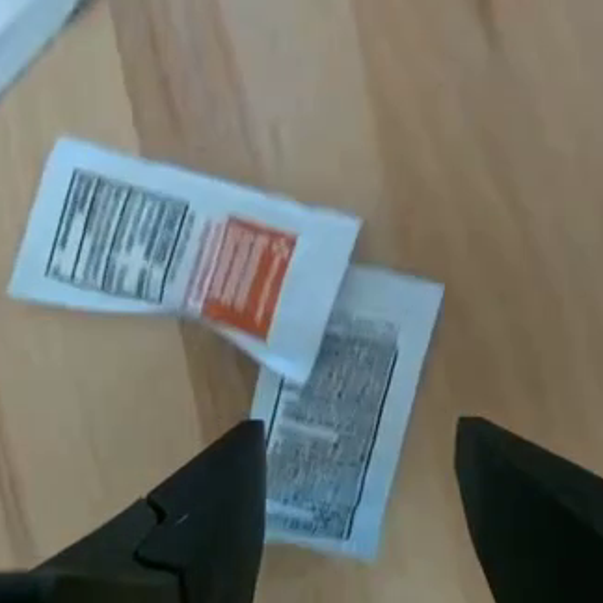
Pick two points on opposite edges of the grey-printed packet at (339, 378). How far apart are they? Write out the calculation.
Actual size ~ 5.9 cm
Edges: (297, 544), (368, 266)
Size in pixels = sqrt((368 - 297)**2 + (544 - 266)**2) = 287 px
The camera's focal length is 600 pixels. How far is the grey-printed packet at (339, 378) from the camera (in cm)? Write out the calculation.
Distance = focal length * actual size / size in pixels = 600 * 5.9 / 287 = 12.3 cm
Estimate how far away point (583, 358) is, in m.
0.12
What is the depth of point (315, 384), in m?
0.12
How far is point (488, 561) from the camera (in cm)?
9.2
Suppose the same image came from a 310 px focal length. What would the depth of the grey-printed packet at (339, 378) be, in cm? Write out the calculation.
Distance = focal length * actual size / size in pixels = 310 * 5.9 / 287 = 6.4 cm
